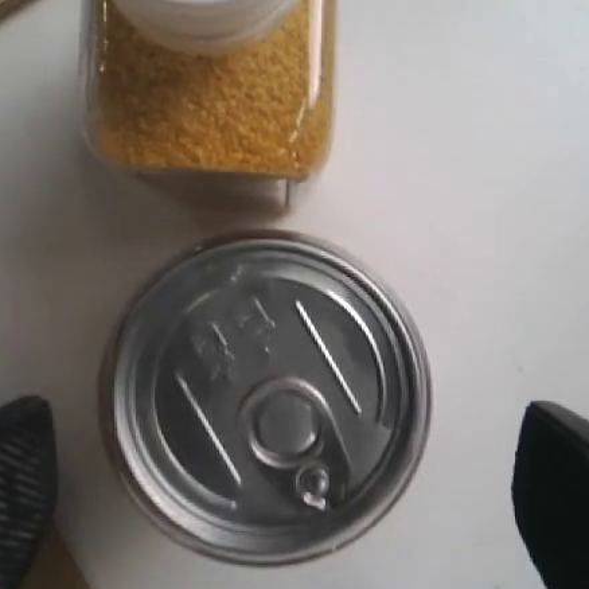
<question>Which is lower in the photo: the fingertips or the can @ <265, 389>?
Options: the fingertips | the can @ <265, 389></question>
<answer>the fingertips</answer>
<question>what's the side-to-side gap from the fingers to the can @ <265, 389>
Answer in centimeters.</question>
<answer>Left 0.4 cm.</answer>
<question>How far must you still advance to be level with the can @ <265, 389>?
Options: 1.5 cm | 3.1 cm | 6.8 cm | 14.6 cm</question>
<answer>3.1 cm</answer>
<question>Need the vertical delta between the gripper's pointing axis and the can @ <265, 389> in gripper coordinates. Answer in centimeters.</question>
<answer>Up 0.2 cm.</answer>
